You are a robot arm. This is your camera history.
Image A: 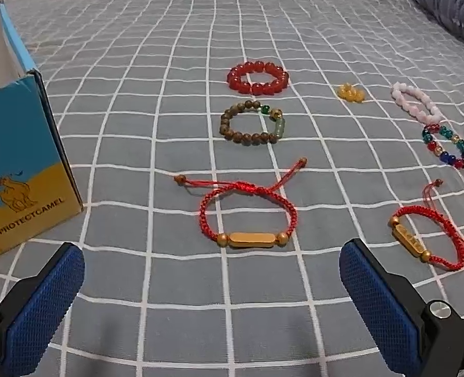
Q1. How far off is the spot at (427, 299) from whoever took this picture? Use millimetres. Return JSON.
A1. {"estimate_mm": 176}

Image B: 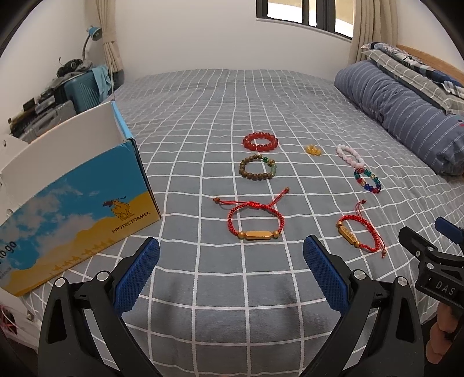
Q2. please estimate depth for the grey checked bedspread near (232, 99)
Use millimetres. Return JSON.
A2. {"estimate_mm": 634}

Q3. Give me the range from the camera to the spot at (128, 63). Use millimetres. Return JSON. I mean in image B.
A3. {"estimate_mm": 889}

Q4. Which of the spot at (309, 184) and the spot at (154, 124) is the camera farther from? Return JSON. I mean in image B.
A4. {"estimate": "spot at (154, 124)"}

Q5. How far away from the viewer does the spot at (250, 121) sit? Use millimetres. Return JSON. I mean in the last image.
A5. {"estimate_mm": 458}

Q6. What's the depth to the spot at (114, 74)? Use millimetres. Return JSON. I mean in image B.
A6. {"estimate_mm": 869}

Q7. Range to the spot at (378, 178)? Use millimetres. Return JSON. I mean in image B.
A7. {"estimate_mm": 273}

